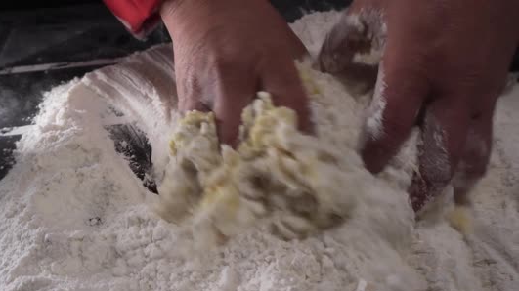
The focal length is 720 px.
Operator: The kneaded dough near (x=268, y=167), length end to end, in meters? Tell me briefly.
Robot: Around 0.135 m long.
